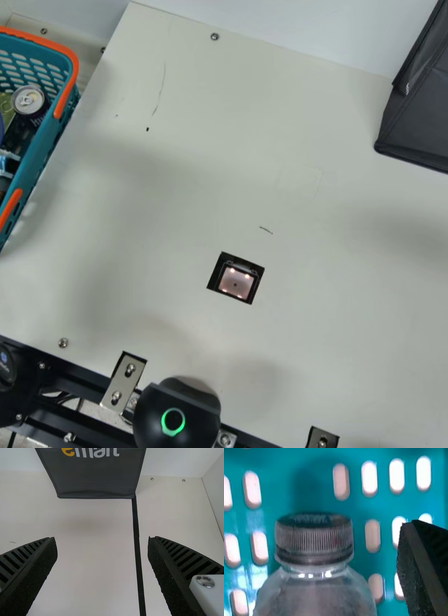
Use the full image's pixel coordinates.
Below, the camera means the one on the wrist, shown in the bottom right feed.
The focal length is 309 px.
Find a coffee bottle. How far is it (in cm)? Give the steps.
Location: (314, 613)
Endpoints: (256, 603), (375, 603)
Size in pixels = 375 - 256 = 119 px
Actual size ≈ 6.0 cm
Distance = focal length · actual size / size in pixels = 309 · 6.0 / 119 = 15.6 cm
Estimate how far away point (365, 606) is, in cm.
15.1
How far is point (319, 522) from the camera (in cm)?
15.3
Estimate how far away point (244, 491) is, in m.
0.191
